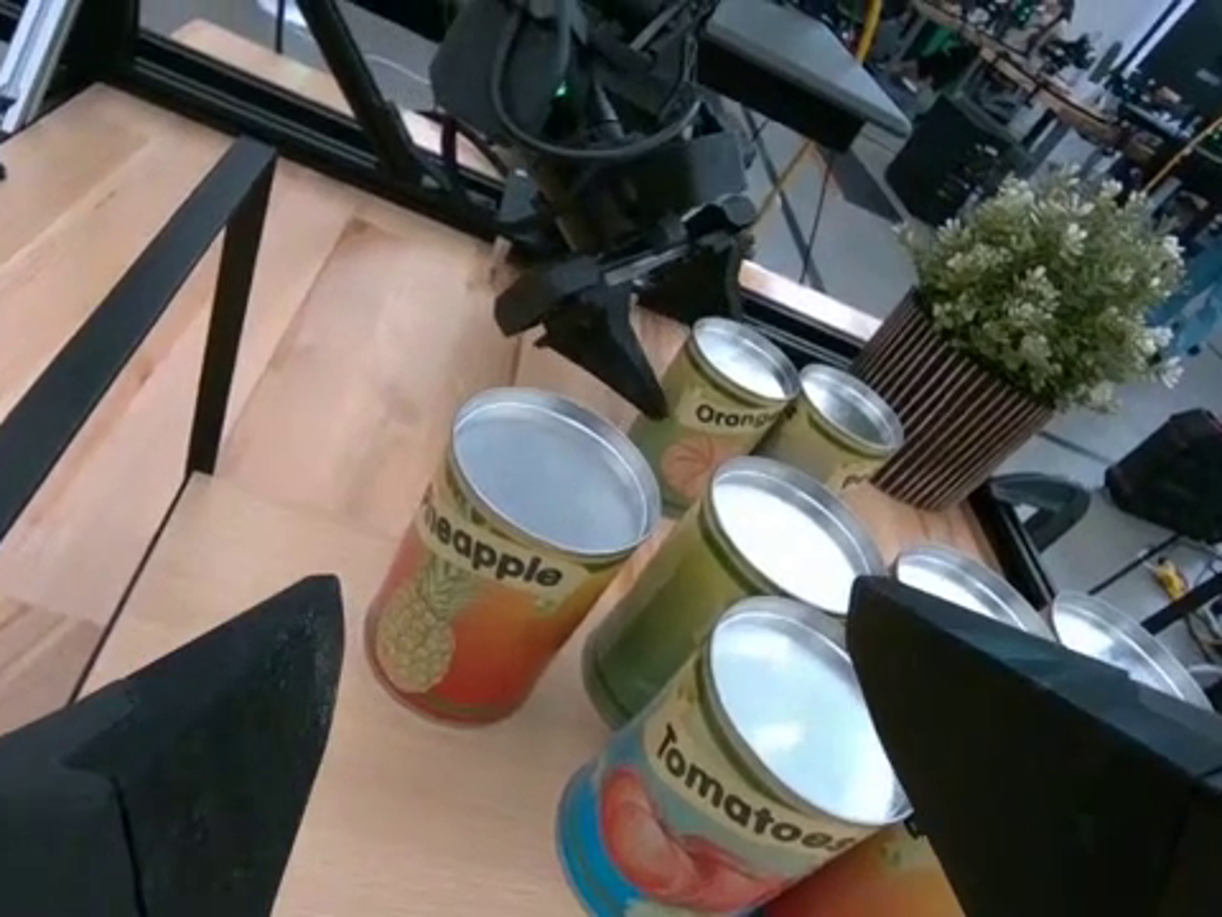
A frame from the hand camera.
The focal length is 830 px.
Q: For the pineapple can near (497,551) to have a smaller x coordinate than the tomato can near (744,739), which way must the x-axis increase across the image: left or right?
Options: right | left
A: right
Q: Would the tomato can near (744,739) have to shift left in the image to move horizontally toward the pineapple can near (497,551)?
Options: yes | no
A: yes
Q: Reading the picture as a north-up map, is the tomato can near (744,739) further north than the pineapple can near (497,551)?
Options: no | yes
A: no
